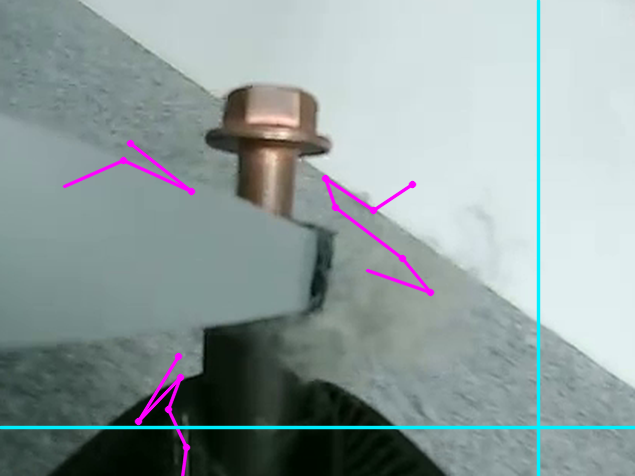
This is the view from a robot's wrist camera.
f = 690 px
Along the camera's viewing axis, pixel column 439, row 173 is 49.0 cm out.
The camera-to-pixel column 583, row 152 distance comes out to 43.7 cm.
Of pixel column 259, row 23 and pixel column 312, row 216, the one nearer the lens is pixel column 312, row 216.
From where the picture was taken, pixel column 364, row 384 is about 34.2 cm away.
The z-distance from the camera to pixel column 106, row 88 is 52.2 cm.
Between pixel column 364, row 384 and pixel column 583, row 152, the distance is 21.2 cm.
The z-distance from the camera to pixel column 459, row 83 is 46.9 cm.
